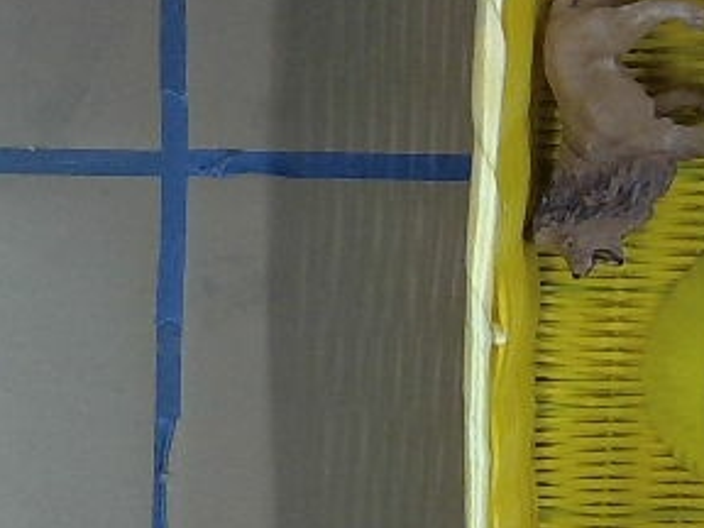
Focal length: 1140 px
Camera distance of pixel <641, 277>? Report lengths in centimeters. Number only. 45.1
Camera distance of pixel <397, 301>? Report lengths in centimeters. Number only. 44.6
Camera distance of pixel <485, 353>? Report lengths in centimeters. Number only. 38.0
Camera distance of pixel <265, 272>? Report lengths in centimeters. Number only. 43.7
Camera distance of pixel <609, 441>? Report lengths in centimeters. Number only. 45.6
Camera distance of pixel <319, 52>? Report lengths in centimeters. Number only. 42.5
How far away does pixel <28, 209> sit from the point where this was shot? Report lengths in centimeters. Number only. 42.1
